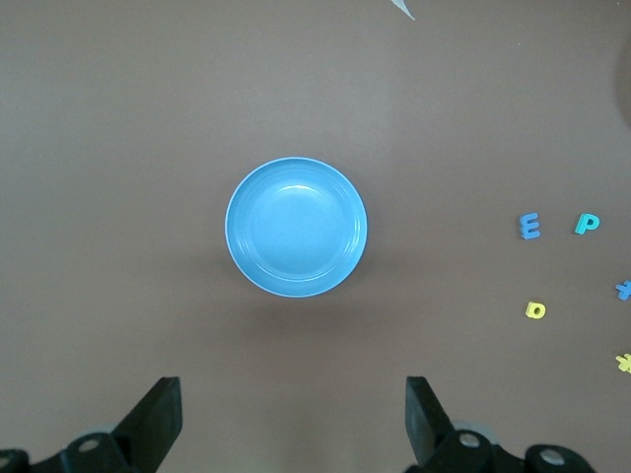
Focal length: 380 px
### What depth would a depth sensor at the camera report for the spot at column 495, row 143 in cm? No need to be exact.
Approximately 54 cm

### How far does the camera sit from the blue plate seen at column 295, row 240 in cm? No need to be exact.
Approximately 55 cm

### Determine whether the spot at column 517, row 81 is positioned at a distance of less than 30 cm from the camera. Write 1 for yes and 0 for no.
0

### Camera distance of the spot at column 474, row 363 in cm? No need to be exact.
Approximately 60 cm

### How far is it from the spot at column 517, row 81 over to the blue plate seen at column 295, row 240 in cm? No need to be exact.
Approximately 38 cm

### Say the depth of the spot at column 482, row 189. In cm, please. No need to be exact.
Approximately 55 cm

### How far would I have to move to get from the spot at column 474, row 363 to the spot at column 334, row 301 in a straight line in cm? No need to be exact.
Approximately 24 cm

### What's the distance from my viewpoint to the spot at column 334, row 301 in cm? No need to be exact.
Approximately 57 cm

